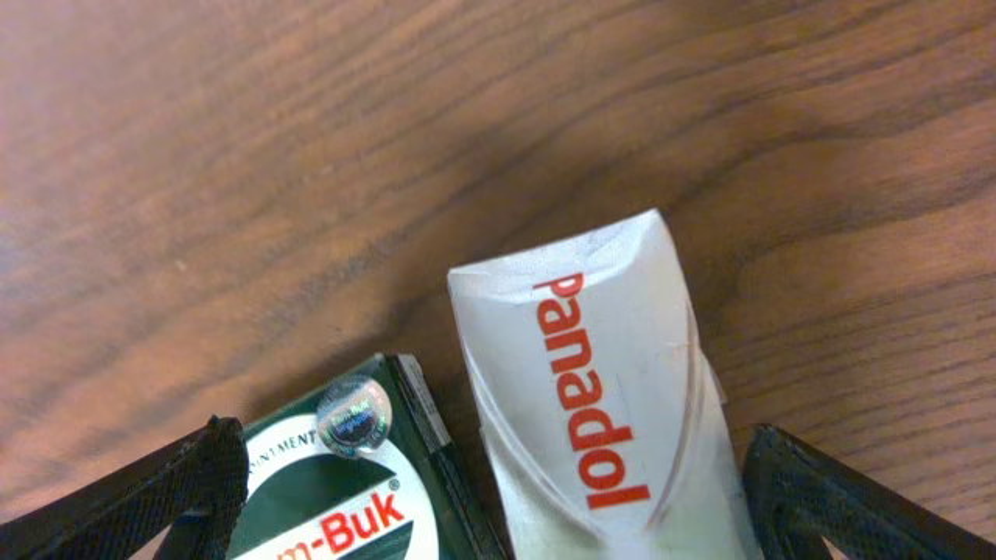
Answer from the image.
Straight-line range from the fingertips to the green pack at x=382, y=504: 3 centimeters.
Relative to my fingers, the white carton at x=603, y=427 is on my right.
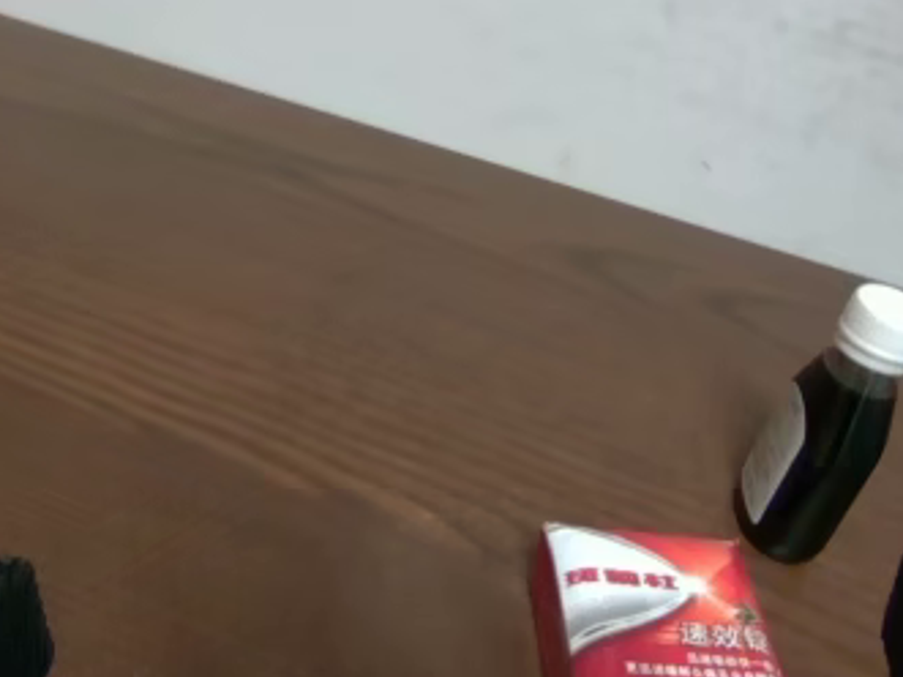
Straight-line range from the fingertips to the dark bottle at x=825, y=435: 27 centimeters.
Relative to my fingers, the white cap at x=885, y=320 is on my right.
